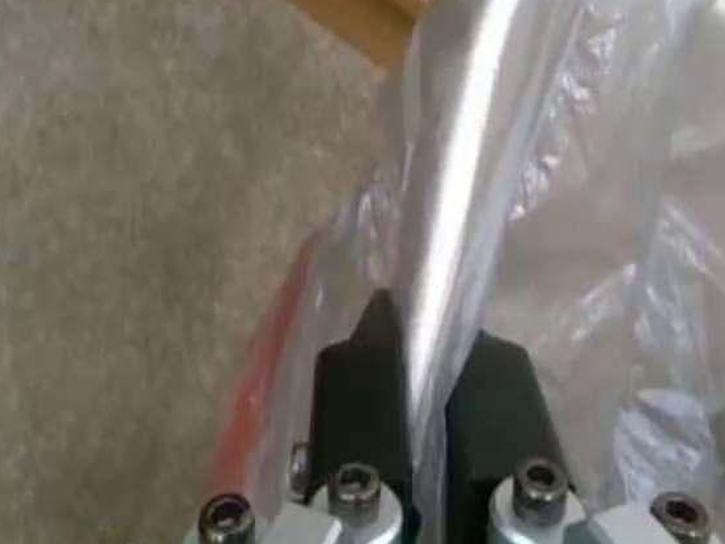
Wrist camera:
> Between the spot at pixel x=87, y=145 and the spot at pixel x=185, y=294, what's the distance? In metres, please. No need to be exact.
My estimate is 0.09 metres.
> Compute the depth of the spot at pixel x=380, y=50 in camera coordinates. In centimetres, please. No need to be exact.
Estimated at 50 centimetres.
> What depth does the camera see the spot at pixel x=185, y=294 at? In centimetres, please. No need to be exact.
Estimated at 39 centimetres.
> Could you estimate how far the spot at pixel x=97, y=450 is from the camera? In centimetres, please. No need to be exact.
The spot at pixel x=97, y=450 sits about 34 centimetres away.
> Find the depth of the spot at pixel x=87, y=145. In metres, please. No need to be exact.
Depth: 0.40 metres.
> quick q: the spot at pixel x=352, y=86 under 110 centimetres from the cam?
Yes
